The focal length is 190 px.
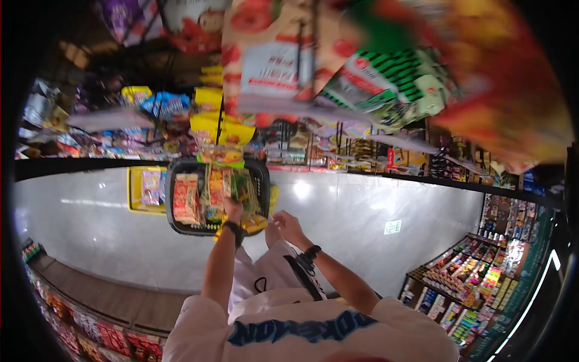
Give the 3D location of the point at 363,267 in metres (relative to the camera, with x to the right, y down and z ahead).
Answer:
(0.756, 0.890, 1.888)

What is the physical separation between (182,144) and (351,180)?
1363 millimetres

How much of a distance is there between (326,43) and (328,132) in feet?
1.588

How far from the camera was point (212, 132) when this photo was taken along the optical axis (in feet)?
1.368

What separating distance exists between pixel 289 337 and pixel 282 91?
15.72 inches

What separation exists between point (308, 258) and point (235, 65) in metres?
0.510

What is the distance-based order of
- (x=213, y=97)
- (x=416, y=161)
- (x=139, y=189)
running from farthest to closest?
(x=139, y=189) → (x=416, y=161) → (x=213, y=97)

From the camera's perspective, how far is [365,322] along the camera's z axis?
249mm

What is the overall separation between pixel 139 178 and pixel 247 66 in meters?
1.220

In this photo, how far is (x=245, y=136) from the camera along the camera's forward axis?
44.2cm

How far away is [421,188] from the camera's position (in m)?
1.905

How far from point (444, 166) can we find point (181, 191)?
4.099ft

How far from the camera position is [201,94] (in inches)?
14.45

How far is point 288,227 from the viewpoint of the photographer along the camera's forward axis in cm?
59.3

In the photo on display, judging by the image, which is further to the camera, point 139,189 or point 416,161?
point 139,189

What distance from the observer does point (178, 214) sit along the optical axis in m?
0.771

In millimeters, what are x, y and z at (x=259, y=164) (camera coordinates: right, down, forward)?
(-191, -129, 921)

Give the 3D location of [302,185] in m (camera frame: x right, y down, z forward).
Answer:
(0.041, -0.032, 1.450)

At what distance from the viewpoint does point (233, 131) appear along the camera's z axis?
0.423 metres

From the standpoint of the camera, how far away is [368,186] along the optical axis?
169.3cm

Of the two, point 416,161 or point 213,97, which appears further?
point 416,161

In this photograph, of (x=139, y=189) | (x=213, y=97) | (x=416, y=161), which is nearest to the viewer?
(x=213, y=97)
